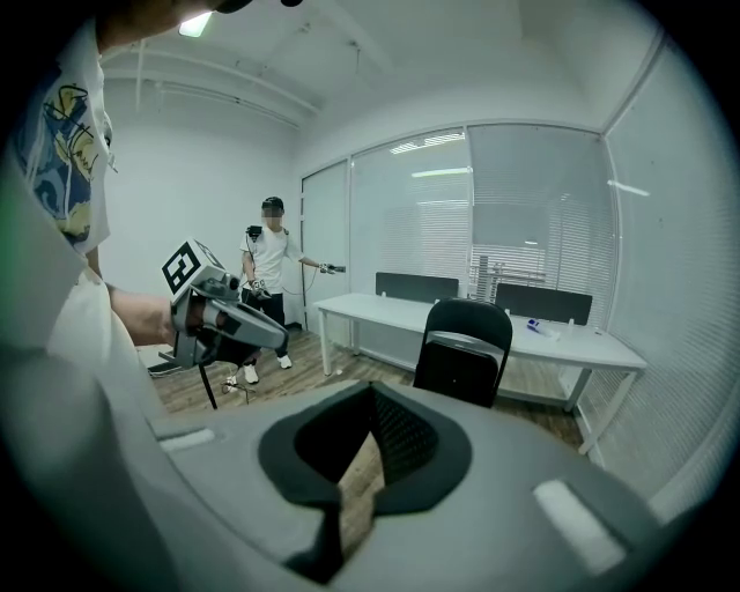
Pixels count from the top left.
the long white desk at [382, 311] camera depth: 51.4 inches.
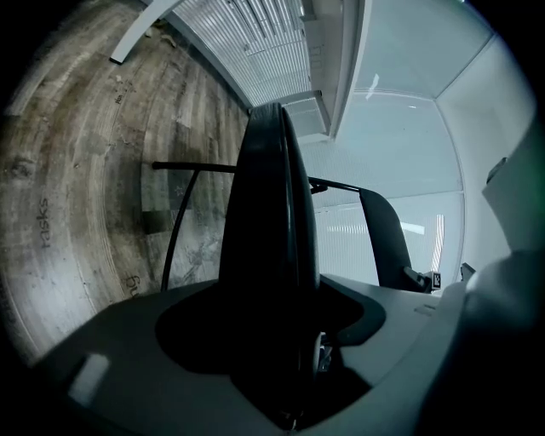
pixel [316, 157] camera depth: 42.3 inches.
